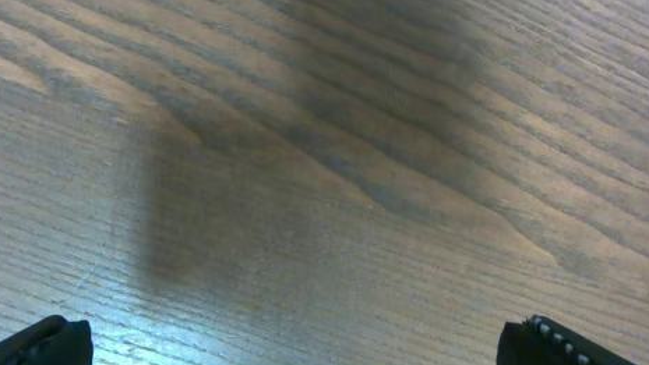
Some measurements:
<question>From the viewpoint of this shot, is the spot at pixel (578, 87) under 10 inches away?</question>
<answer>yes</answer>
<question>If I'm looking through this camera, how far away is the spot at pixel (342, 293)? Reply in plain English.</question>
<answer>I'd say 7 inches.</answer>
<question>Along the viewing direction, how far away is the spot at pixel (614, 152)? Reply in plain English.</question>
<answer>I'd say 8 inches.</answer>
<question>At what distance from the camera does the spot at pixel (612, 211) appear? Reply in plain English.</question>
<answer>That's 8 inches.</answer>
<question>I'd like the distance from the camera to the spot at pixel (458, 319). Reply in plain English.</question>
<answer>I'd say 8 inches.</answer>
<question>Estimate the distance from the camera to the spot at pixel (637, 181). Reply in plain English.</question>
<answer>Its depth is about 9 inches.</answer>
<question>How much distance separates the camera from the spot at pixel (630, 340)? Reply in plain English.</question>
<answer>Roughly 8 inches from the viewpoint.</answer>
